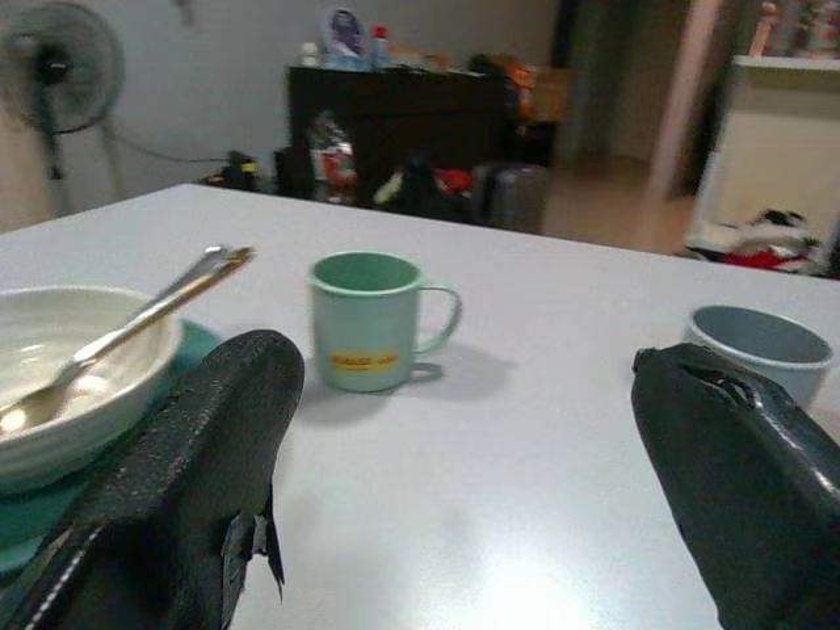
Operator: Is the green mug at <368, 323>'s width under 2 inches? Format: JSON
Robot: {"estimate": false}
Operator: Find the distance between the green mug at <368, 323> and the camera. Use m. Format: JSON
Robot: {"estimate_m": 0.350}
